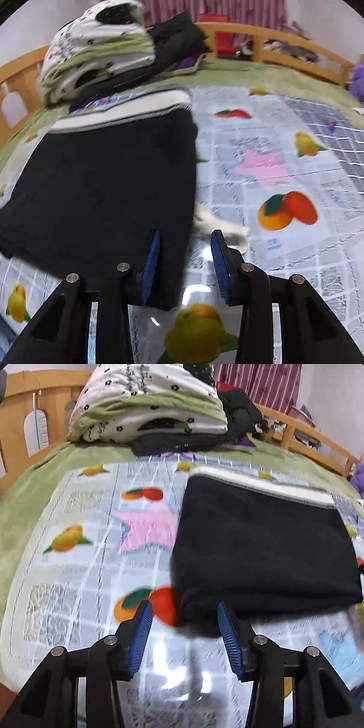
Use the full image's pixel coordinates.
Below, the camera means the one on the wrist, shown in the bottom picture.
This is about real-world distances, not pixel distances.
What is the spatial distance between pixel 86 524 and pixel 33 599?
0.152m

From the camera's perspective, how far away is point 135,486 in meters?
0.370

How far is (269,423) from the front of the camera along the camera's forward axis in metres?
1.500

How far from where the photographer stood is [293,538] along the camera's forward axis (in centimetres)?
25.4

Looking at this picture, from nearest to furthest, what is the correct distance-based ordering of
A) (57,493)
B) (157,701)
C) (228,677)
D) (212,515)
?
(157,701) → (228,677) → (212,515) → (57,493)

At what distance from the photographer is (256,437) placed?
163.3 cm

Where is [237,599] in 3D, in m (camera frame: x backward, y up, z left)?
(-0.167, -0.052, -0.053)

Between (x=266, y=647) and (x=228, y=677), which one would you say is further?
(x=228, y=677)

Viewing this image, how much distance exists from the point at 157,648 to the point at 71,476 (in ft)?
1.458

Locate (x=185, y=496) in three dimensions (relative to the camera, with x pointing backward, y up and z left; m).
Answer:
(-0.310, 0.086, -0.006)

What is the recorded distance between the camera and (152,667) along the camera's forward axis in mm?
147

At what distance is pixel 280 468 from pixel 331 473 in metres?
0.756

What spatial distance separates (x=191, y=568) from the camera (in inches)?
7.95

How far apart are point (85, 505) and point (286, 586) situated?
0.353m

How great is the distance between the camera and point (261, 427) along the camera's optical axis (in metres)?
1.559

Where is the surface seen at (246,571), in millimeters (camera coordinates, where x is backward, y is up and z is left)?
(-202, -29, -74)

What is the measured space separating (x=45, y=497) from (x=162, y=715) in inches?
17.54

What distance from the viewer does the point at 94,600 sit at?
0.188 metres

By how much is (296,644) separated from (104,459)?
633 millimetres

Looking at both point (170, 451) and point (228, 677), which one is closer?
point (228, 677)

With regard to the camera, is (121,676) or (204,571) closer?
(121,676)

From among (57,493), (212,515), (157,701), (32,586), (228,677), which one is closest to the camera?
(157,701)

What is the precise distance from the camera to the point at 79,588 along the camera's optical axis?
0.642 feet
